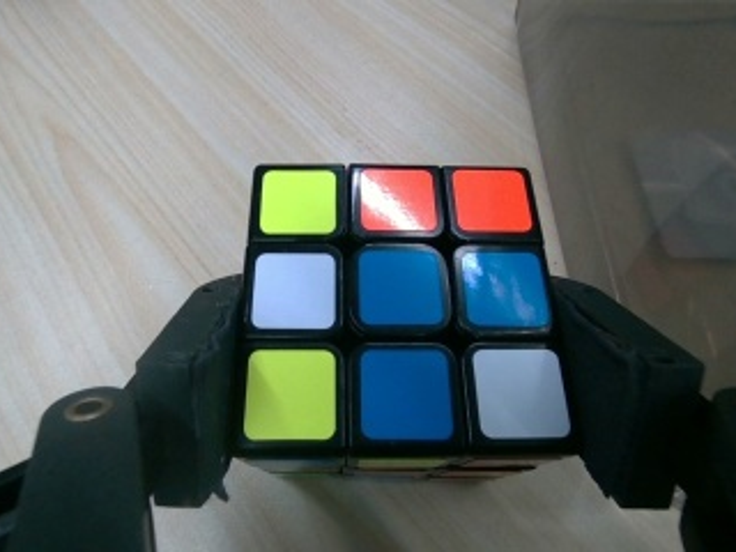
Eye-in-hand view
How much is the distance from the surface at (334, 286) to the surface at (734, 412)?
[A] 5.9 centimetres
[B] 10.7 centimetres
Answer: A
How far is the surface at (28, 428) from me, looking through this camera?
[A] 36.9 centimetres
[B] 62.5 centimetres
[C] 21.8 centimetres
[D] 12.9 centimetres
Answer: D
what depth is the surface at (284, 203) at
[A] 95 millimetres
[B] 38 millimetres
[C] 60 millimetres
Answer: A
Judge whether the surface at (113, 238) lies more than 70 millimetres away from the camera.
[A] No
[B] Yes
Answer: B
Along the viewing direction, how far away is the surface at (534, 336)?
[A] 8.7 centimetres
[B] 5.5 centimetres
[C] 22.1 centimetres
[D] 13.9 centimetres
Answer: A
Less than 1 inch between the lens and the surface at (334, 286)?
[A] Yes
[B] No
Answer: B
